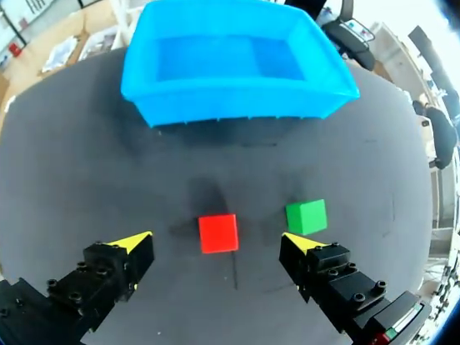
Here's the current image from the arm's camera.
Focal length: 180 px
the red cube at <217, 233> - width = 0.032 meters
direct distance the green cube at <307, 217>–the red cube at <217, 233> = 0.083 meters
